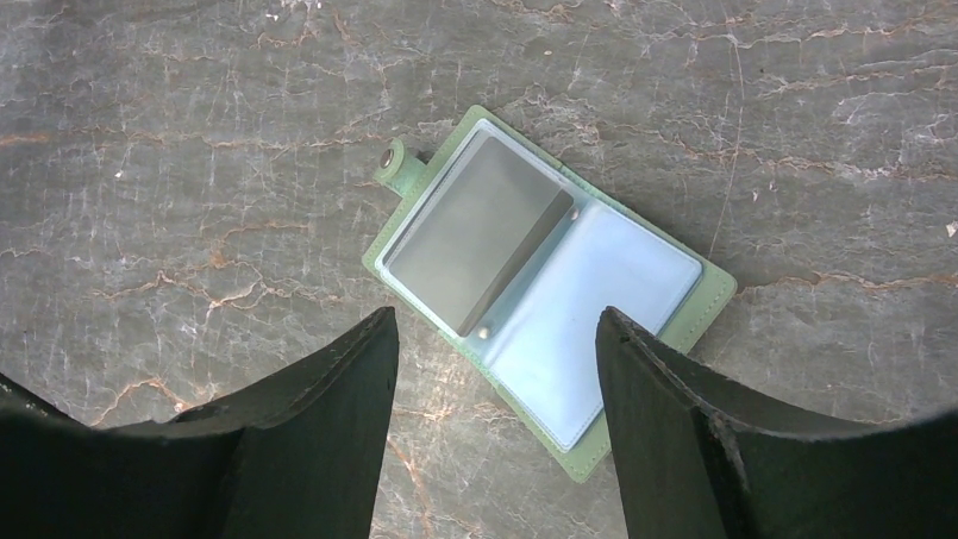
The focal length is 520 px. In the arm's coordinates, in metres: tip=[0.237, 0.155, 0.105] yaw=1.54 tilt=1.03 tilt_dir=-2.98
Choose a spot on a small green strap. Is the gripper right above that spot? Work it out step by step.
Small green strap: at (401, 170)
Where the gripper would land: (555, 316)
Offset right in the picture: about -0.080 m
Offset up in the picture: about 0.075 m
Picture right, in the arm's axes = (cos(yaw), sin(yaw)) = (cos(1.54), sin(1.54)) = (0.031, 1.000)
Picture up, in the arm's axes = (-sin(yaw), cos(yaw)) = (-1.000, 0.031)
Move = offset right * picture right + offset up * picture up = -0.080 * (0.031, 1.000) + 0.075 * (-1.000, 0.031) = (-0.077, -0.078) m
New position = tip + move = (0.237, 0.155) + (-0.077, -0.078) = (0.160, 0.077) m
Distance to move = sqrt((-0.077)^2 + (-0.078)^2) = 0.110 m
Lined up (within 0.02 m)? 0.110 >= 0.02, so no
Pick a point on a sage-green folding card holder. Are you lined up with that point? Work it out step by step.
Sage-green folding card holder: at (551, 208)
Where the gripper would land: (555, 316)
Offset right in the picture: about -0.002 m
Offset up in the picture: about 0.050 m
Picture right, in the arm's axes = (cos(yaw), sin(yaw)) = (cos(1.54), sin(1.54)) = (0.031, 1.000)
Picture up, in the arm's axes = (-sin(yaw), cos(yaw)) = (-1.000, 0.031)
Move = offset right * picture right + offset up * picture up = -0.002 * (0.031, 1.000) + 0.050 * (-1.000, 0.031) = (-0.050, 0.000) m
New position = tip + move = (0.237, 0.155) + (-0.050, 0.000) = (0.187, 0.155) m
Distance to move = sqrt((-0.050)^2 + 0.000^2) = 0.050 m
Lined up (within 0.02 m)? 0.050 >= 0.02, so no
